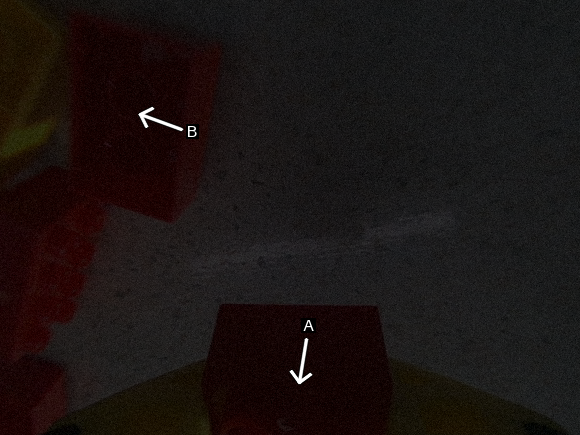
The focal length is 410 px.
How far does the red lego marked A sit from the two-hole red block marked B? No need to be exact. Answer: 0.08 m
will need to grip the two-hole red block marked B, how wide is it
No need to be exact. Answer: Best guess: 0.04 m.
